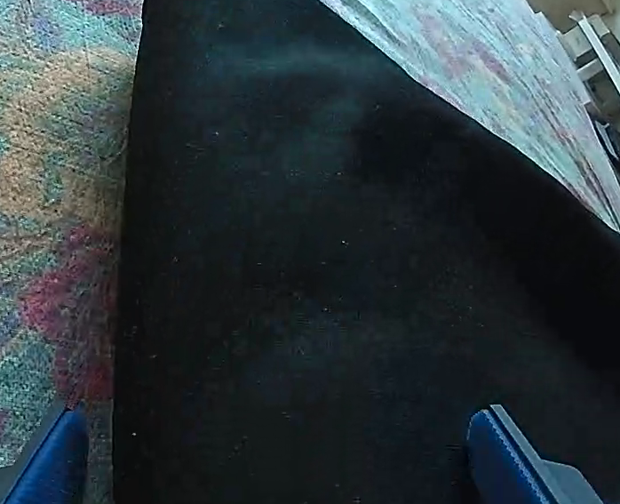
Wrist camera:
**Compare the point at column 278, row 73 with the point at column 164, row 277: which one is closer to the camera? Return JSON.**
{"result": "point at column 164, row 277"}

**From the camera's point of view, is the point at column 182, row 372 more than 7 centimeters away? Return JSON.**
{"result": true}

**How far apart, point to point, are the point at column 278, row 73 and the point at column 182, row 372, in centimetres? No need to be exact. Return JSON.**
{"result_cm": 9}

